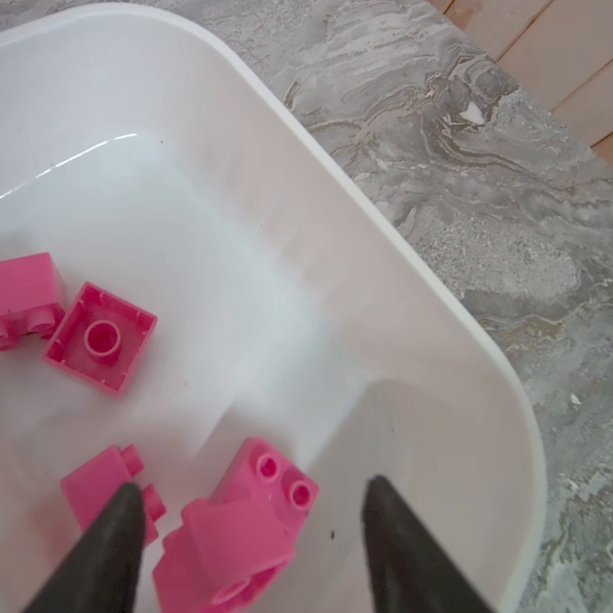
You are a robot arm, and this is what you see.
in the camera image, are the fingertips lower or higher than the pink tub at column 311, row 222 In the camera image, the fingertips appear lower than the pink tub at column 311, row 222.
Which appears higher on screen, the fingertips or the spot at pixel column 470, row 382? In the photo, the spot at pixel column 470, row 382 appears higher than the fingertips.
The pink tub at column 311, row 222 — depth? 7.3 inches.
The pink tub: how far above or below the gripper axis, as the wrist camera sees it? Estimate: 0.9 inches up.
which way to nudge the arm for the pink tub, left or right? Right, as far as I can tell.
